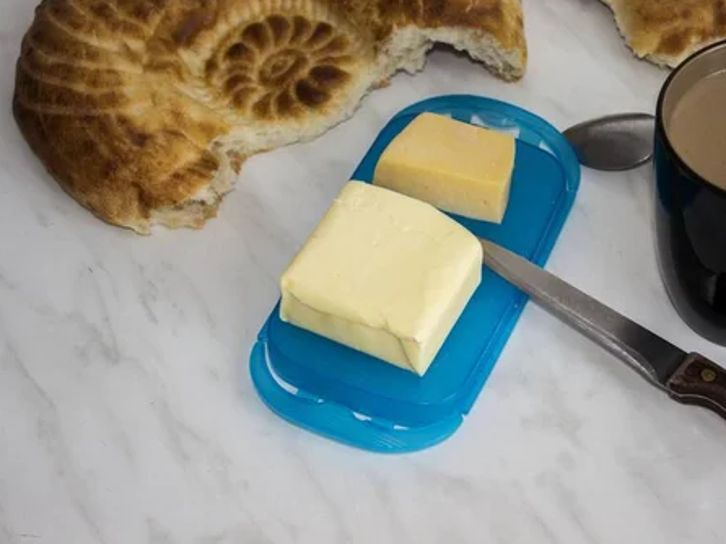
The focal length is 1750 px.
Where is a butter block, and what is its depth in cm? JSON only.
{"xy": [383, 276], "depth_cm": 69.7}
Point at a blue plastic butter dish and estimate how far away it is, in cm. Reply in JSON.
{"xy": [476, 334], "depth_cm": 72.2}
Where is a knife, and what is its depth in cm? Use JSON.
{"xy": [720, 396], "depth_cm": 68.4}
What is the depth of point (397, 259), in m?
0.702
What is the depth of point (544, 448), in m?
0.701
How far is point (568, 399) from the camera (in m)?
0.713
